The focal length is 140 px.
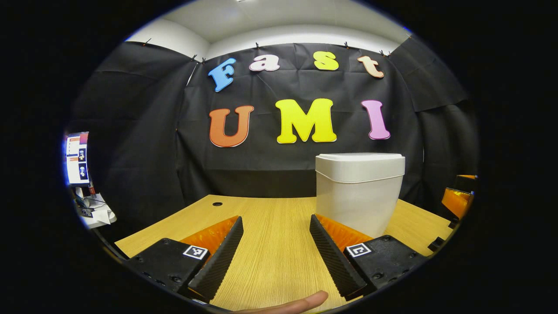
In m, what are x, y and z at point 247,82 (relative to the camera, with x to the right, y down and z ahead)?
(-0.185, -0.558, 0.752)

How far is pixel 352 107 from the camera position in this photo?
0.689 metres

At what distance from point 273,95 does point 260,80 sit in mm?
161

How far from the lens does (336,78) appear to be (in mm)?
713

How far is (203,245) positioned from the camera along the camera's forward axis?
79mm

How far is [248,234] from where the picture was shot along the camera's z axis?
0.363 m

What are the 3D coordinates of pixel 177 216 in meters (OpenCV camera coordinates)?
(-0.399, 0.258, 0.408)

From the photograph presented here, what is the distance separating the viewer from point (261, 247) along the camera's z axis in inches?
11.95

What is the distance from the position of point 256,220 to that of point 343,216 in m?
0.336

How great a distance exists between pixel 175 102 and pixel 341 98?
110.3 centimetres

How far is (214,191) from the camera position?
0.777 meters

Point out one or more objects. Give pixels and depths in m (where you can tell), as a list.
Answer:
- screen (76, 158)
- wooden desktop (275, 244): 0.317 m
- white garbage bin (358, 191): 0.214 m

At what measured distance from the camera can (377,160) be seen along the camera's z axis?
202 mm

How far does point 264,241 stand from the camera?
1.089 feet

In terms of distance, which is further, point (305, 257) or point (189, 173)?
point (189, 173)

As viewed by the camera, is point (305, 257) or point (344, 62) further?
point (344, 62)

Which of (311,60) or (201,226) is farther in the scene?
(311,60)

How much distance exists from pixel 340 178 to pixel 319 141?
530mm
